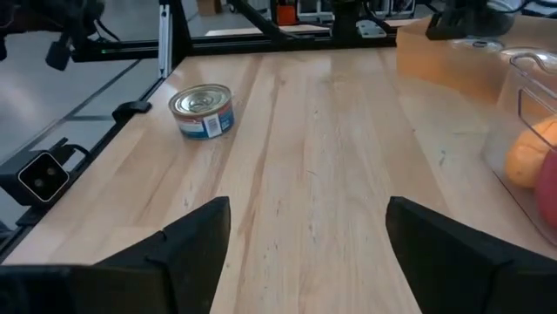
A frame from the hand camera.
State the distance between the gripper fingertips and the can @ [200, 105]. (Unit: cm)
30.3 cm.
